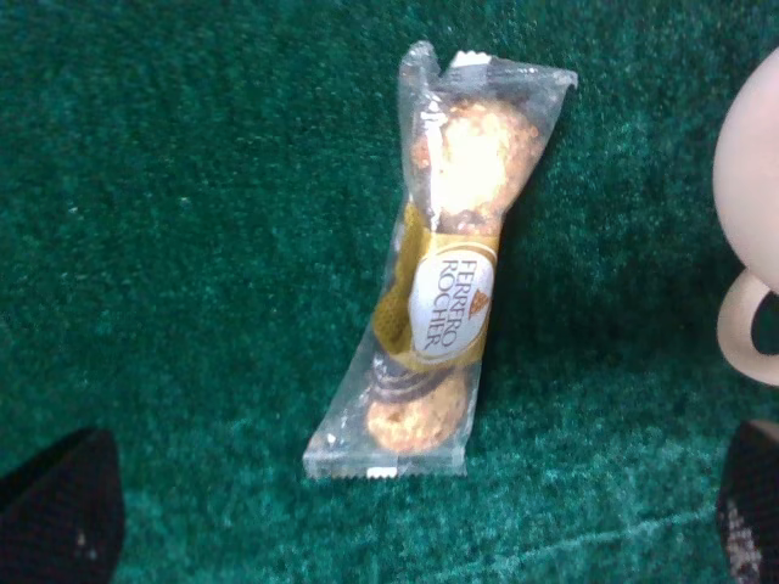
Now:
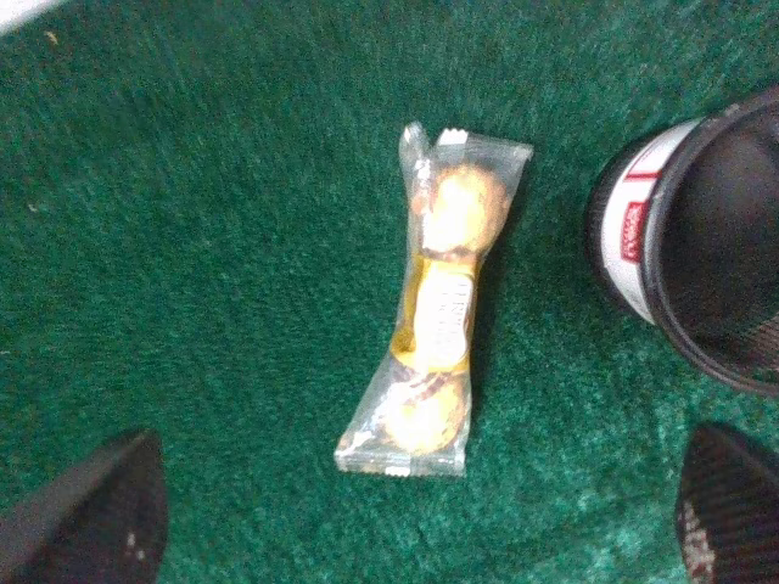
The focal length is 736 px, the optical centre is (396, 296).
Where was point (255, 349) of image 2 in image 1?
out of view
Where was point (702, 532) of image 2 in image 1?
on the gripper
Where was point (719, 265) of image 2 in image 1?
out of view
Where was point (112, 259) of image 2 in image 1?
out of view
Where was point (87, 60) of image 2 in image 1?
out of view
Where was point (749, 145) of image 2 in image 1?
out of view
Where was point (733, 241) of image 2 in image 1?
out of view
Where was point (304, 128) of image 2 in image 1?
out of view
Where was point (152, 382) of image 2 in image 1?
out of view
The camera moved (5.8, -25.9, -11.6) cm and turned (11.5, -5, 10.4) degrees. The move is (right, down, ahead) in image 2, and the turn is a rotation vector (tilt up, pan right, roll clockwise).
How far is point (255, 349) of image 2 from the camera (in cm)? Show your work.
Match in image 1: out of view, so can't triangulate
Estimated depth ≈ 32.2 cm
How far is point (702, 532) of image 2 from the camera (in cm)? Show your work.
Match in image 1: it moves with the camera, so can't triangulate
Estimated depth ≈ 11.6 cm
